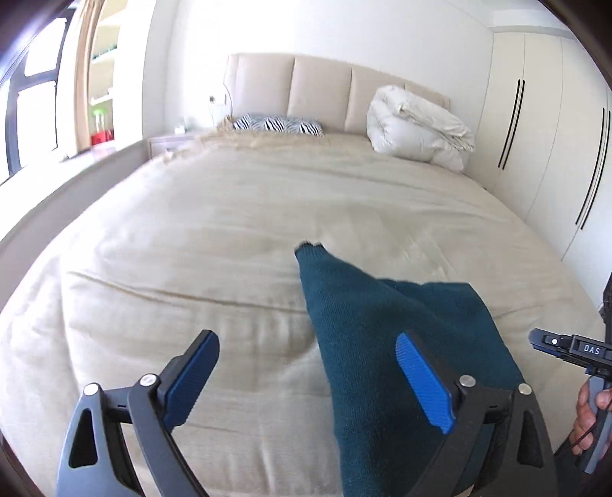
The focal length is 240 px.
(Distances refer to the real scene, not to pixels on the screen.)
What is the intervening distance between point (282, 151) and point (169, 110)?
5.724 ft

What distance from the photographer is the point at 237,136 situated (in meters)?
1.12

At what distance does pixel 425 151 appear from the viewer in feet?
3.93

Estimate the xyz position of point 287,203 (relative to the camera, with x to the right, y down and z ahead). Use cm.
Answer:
(-4.2, -13.7, 51.7)

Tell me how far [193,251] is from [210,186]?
275 mm

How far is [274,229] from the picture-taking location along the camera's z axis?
1.395 feet

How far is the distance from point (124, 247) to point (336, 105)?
74.18 inches

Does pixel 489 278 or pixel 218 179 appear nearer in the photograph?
pixel 489 278

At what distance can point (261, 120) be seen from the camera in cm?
143.4

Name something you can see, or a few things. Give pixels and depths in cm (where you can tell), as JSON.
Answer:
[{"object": "dark teal knitted garment", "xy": [367, 344]}, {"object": "zebra-print pillow", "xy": [277, 124], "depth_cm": 142.3}, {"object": "beige bed cover", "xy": [229, 229], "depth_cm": 40.4}, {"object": "rolled white duvet", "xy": [416, 125], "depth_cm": 112.3}]

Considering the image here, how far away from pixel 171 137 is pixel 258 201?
5.455ft

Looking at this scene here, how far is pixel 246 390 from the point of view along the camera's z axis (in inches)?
6.69

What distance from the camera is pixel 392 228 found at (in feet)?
1.63

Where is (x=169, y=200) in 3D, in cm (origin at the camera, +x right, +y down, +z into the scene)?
(-31.6, -14.7, 46.4)

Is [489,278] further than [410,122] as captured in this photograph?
No

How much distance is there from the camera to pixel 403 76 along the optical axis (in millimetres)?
1466

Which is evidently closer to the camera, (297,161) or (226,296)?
(226,296)

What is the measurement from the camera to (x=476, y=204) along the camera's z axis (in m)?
0.81
